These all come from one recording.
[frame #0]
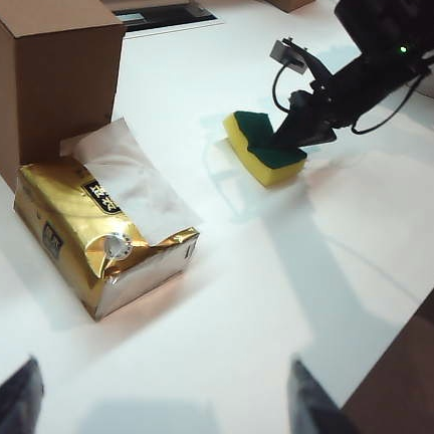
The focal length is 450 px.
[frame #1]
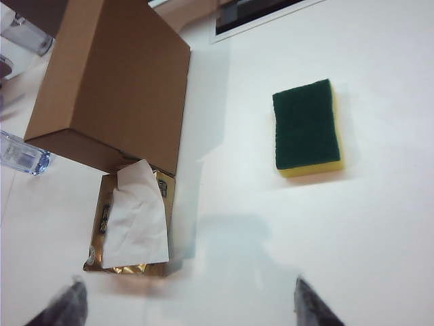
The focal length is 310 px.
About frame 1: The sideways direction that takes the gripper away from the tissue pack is right.
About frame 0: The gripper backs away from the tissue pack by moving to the right.
